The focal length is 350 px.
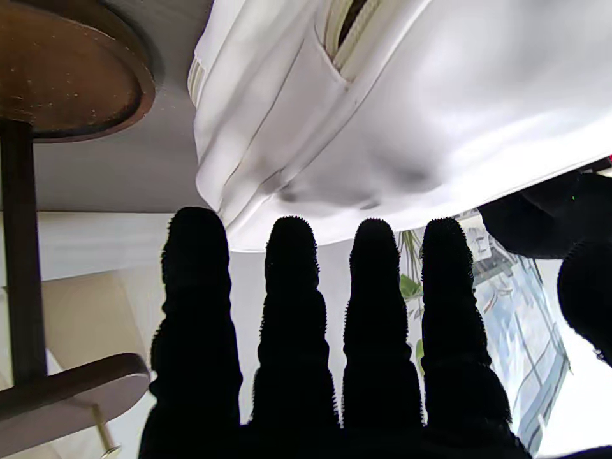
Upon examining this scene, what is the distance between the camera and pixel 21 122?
21.2 centimetres

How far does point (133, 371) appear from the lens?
0.214 metres

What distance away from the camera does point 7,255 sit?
0.204 m

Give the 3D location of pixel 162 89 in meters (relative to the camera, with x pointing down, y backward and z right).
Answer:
(-0.086, -0.223, -0.087)

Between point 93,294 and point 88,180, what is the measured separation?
138 mm

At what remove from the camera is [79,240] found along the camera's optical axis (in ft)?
1.291

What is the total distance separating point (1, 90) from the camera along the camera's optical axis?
0.613 feet

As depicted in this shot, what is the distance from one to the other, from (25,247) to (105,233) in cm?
21.8

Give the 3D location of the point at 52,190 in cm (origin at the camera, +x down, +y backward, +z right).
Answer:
(-3.4, -32.8, -21.8)

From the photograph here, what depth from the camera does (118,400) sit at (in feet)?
0.726

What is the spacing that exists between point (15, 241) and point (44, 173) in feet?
0.372

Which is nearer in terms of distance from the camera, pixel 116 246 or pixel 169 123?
pixel 169 123

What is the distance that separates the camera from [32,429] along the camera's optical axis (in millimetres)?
189

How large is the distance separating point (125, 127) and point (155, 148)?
0.063m

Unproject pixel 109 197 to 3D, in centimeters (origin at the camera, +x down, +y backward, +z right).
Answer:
(-3.2, -37.3, -19.4)

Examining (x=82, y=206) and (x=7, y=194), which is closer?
(x=7, y=194)

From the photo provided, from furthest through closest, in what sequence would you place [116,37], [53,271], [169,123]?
[53,271] → [169,123] → [116,37]

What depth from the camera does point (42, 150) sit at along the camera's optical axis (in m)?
0.263

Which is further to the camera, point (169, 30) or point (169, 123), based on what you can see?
point (169, 123)

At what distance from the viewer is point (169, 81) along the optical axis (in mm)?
218

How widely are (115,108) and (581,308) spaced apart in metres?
0.237

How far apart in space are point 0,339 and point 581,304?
1.413 ft

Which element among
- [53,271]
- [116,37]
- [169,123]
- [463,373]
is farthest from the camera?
[53,271]
